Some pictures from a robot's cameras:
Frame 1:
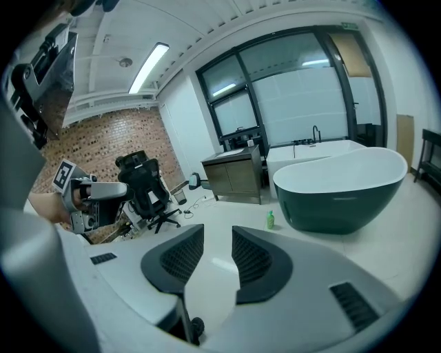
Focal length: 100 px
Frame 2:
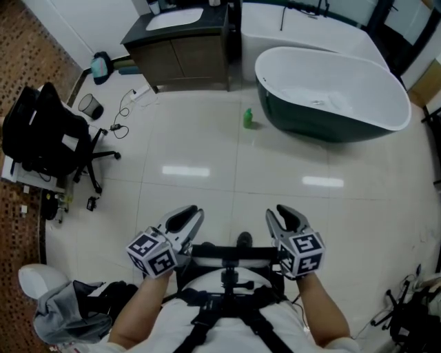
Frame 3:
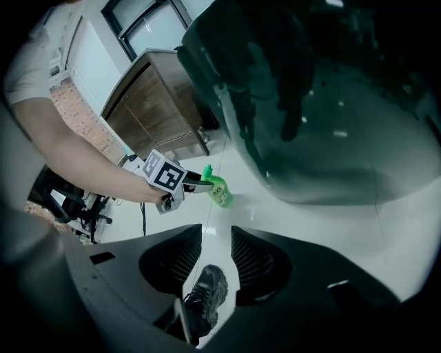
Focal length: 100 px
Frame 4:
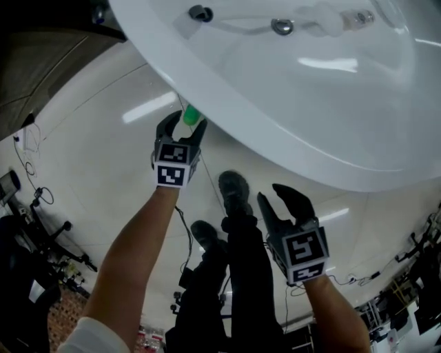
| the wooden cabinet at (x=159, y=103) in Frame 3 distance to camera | 0.5 meters. |
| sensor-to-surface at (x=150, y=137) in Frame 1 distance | 2.2 meters. |
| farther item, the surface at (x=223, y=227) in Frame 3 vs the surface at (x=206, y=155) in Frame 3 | The surface at (x=206, y=155) in Frame 3. |
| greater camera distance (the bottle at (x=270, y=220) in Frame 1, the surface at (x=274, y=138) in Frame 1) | The surface at (x=274, y=138) in Frame 1. |
